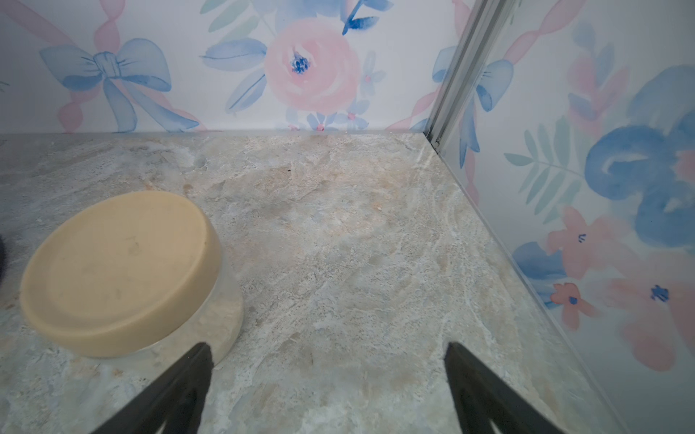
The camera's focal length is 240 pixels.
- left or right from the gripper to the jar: left
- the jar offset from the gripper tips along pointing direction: 0.9 inches
